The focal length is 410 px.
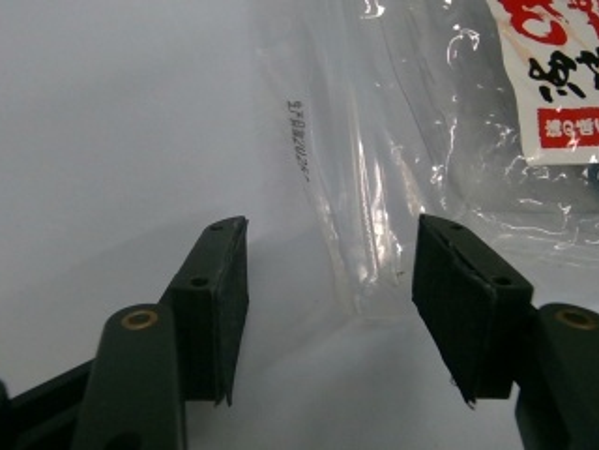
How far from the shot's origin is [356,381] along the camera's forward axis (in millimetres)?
109

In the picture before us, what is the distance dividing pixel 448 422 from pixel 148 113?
0.127 m

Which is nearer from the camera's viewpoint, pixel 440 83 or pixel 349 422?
pixel 349 422

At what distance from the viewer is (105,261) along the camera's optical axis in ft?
0.358

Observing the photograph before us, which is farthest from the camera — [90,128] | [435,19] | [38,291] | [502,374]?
[435,19]

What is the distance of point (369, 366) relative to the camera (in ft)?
0.366

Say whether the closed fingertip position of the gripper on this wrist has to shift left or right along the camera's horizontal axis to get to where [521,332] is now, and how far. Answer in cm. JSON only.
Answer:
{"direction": "right", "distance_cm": 3.1}

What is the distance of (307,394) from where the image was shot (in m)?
0.106

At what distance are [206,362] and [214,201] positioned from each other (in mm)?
61

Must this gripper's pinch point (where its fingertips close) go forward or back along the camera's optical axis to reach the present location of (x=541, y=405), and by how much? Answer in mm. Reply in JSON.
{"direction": "back", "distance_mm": 51}

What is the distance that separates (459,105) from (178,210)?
109 millimetres

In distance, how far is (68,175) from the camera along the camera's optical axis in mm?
116

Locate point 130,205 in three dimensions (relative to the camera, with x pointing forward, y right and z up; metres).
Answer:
(0.116, -0.049, 0.006)

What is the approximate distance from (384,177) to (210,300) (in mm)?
86

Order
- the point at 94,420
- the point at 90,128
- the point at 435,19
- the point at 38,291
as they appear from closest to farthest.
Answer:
the point at 94,420
the point at 38,291
the point at 90,128
the point at 435,19

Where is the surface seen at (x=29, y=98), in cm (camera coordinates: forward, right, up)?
(12.3, -8.4, 3.9)

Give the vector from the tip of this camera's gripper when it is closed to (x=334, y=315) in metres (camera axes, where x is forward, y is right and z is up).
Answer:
(0.002, 0.003, -0.018)

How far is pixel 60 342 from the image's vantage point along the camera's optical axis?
9.9 cm

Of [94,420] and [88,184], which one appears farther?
[88,184]

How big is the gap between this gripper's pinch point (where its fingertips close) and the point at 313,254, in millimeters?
8

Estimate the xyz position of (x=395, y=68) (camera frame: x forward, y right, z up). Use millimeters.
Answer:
(156, 37, 60)

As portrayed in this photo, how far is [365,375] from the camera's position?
11.0 centimetres

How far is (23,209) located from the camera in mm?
110

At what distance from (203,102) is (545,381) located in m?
0.119

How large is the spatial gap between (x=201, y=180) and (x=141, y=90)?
38 mm

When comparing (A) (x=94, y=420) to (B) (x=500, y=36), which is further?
(B) (x=500, y=36)

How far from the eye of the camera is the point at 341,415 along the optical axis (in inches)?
4.15
